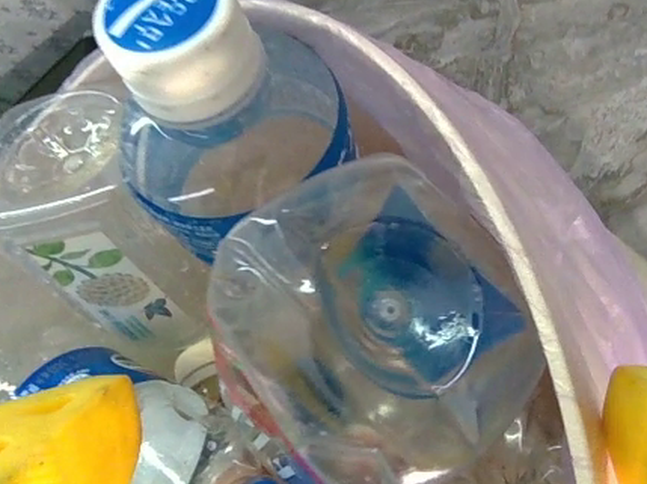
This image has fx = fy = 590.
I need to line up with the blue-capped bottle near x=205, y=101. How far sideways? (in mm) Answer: My estimate is 35 mm left.
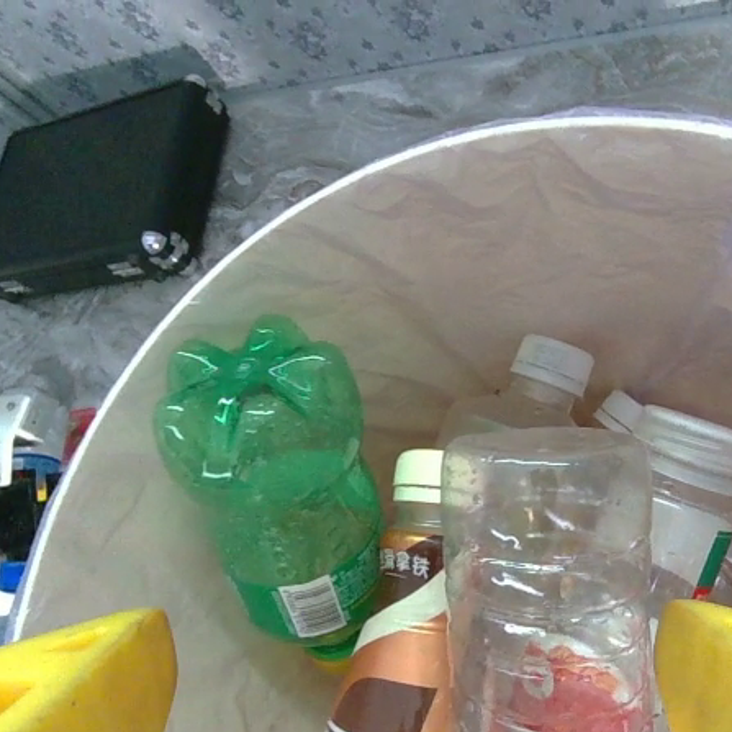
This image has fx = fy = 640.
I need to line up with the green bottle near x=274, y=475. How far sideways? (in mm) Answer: My estimate is 39 mm left.
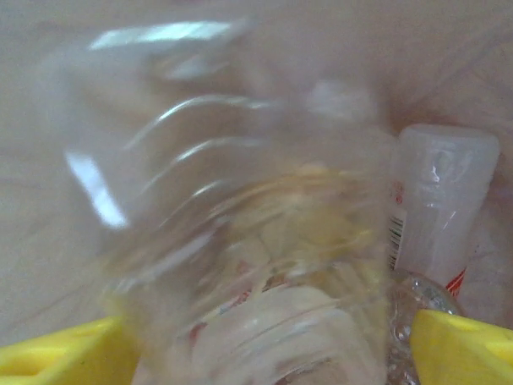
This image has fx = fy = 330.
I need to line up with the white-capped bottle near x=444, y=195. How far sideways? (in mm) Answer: My estimate is 92 mm right.
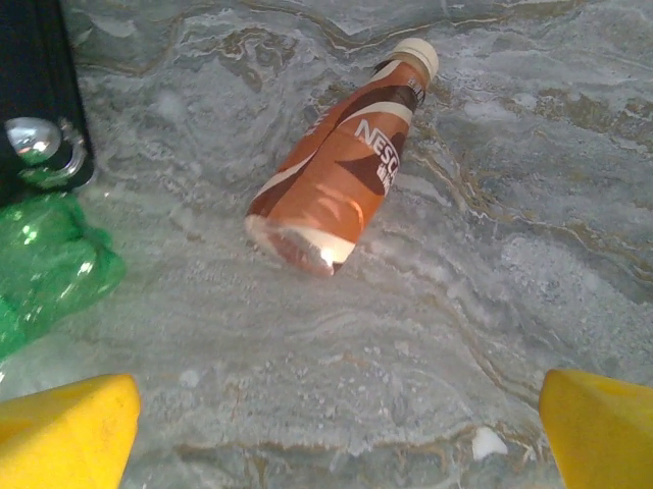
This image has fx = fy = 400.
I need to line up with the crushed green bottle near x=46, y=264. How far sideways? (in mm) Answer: My estimate is 140 mm left.
